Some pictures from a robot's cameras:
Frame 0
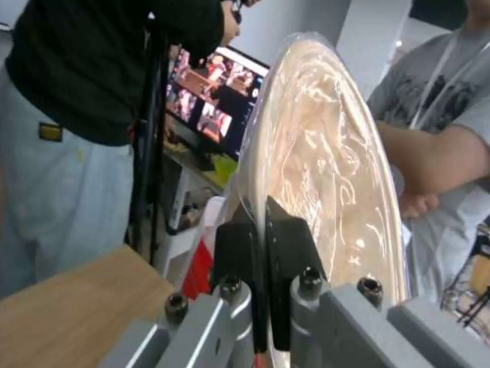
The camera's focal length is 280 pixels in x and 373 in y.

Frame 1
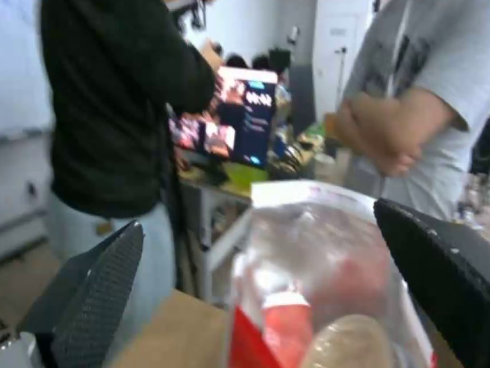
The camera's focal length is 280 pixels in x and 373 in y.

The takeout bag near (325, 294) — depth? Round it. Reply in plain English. It's about 14 in away.
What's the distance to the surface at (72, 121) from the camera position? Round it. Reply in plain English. Around 26 in.
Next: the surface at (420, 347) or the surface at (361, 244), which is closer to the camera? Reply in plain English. Going with the surface at (420, 347).
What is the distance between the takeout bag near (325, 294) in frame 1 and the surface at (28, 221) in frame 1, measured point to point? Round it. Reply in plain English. Around 101 in.
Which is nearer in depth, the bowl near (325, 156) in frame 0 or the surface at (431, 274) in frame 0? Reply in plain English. It's the bowl near (325, 156) in frame 0.
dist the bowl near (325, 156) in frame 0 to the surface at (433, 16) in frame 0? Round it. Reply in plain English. The distance is about 221 in.
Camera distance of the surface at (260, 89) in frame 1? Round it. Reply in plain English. 53 in or so.
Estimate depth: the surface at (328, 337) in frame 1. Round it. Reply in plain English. Estimated at 12 in.
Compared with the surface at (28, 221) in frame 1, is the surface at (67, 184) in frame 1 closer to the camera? yes
